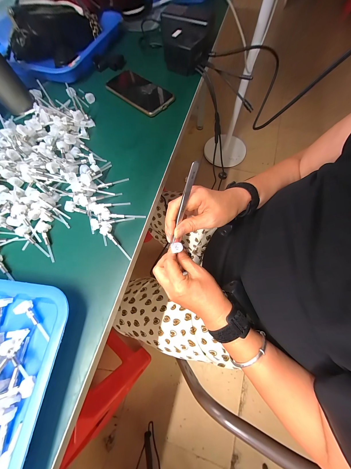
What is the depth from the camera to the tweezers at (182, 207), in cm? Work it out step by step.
Opposite edges: (193, 162), (175, 253)
Real span parallel to the image plane ≈ 12.9 cm
Span in pixels = √((193 - 175)² + (253 - 162)²) = 93 px
Focal length ≈ 170 px
Depth = focal length · real span / span in pixels = 170 · 12.9 / 93 = 23.6 cm
